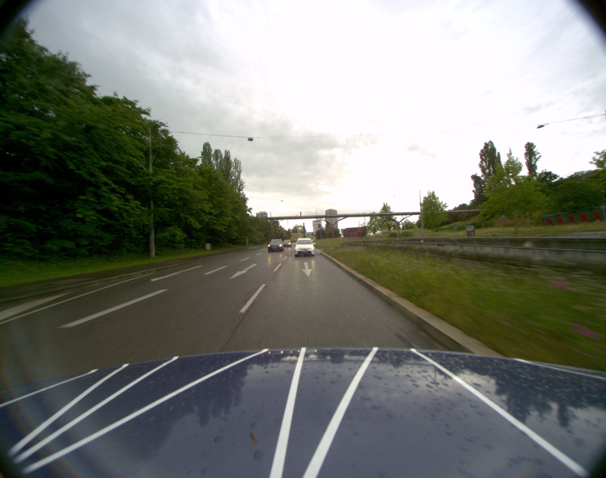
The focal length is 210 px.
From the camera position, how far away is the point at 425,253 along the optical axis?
9.16 meters

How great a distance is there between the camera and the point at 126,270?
38.7ft

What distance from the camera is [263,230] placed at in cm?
5676

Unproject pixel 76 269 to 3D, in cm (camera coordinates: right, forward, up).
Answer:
(-1283, 1200, -157)

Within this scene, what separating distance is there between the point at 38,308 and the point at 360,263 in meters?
10.4

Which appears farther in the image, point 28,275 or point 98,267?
point 98,267

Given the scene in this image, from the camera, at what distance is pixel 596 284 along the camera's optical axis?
3.38 m

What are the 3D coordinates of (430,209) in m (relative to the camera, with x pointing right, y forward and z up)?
(36.75, 61.74, 9.39)

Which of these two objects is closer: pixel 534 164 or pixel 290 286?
pixel 290 286

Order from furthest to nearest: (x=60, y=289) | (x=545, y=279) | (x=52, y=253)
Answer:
(x=52, y=253) > (x=60, y=289) > (x=545, y=279)

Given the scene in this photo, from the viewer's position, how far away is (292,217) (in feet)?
215

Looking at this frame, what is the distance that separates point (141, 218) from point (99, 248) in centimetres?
327

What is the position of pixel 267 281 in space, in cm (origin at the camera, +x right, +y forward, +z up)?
(-145, 849, -161)

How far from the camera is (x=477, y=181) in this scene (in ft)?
222

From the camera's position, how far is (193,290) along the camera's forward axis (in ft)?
24.4

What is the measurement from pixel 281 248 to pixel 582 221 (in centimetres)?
4529

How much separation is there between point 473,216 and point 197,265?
90.6 meters

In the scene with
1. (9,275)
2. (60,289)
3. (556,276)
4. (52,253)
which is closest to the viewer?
(556,276)

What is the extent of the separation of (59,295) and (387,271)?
1068cm

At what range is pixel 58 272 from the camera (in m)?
11.0

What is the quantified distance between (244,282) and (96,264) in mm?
11928

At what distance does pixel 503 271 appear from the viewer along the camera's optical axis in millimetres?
5144

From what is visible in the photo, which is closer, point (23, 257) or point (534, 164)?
point (23, 257)
